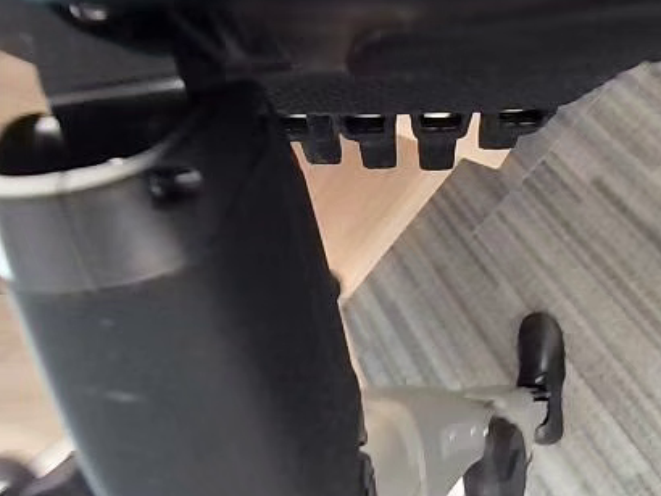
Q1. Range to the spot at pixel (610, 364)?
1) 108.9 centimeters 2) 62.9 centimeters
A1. 2) 62.9 centimeters

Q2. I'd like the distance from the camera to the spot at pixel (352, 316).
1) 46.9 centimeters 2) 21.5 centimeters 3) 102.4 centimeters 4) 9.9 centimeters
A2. 3) 102.4 centimeters

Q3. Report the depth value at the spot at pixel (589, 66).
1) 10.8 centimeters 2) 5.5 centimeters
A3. 2) 5.5 centimeters

